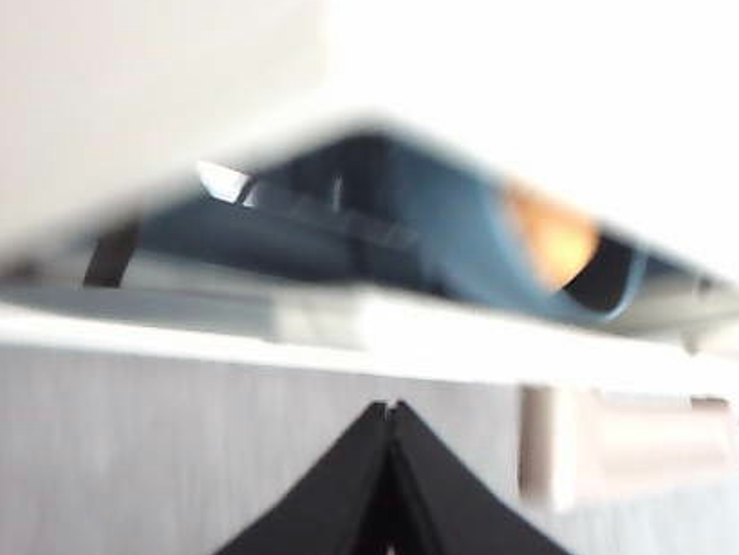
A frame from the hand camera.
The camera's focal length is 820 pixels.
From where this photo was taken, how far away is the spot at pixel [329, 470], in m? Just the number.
0.105
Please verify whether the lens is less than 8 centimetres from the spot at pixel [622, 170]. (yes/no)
no
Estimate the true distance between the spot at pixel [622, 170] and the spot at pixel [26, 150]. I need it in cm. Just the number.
13.1
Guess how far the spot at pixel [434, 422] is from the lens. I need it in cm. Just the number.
46.5
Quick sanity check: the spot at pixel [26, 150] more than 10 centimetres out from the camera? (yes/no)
yes
